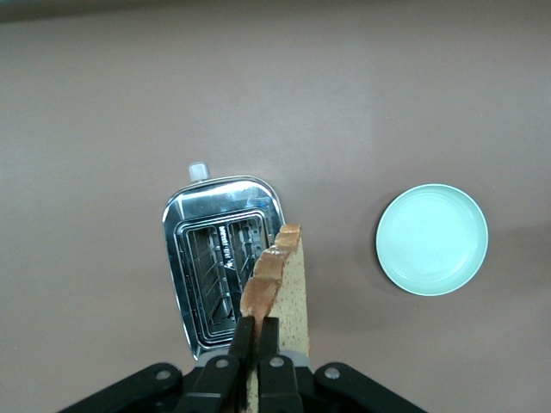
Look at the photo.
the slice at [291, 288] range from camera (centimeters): 18.7
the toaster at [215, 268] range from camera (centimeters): 43.9
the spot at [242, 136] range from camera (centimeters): 58.7
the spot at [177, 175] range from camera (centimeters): 59.1
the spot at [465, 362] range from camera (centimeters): 62.1
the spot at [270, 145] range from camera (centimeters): 58.9
